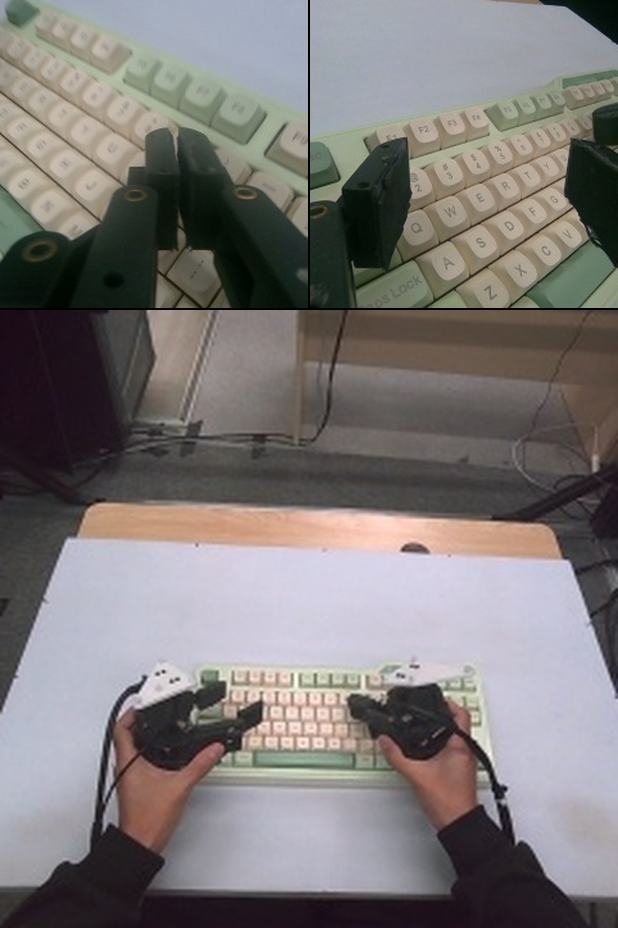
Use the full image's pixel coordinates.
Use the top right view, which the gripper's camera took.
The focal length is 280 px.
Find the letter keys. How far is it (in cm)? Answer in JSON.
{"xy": [477, 198], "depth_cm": 14.0}
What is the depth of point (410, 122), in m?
0.148
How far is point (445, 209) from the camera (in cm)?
13.0
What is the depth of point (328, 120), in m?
0.184
